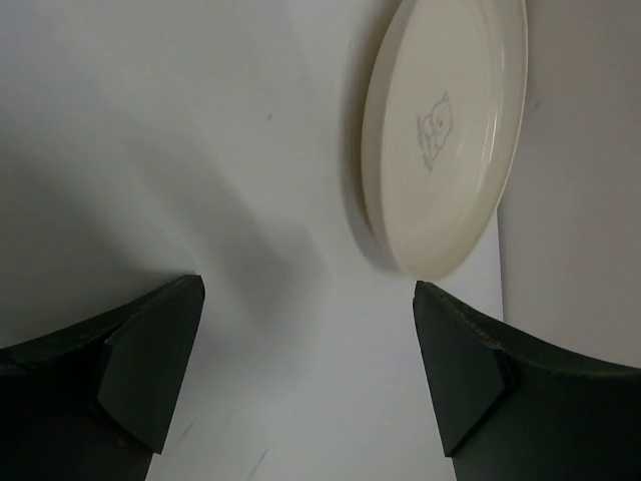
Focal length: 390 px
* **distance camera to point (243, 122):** 6.0 in.
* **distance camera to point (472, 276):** 15.8 in.
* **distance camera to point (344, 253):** 8.8 in.
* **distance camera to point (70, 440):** 2.9 in.
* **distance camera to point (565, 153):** 12.8 in.
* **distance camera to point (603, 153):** 12.0 in.
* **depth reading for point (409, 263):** 10.3 in.
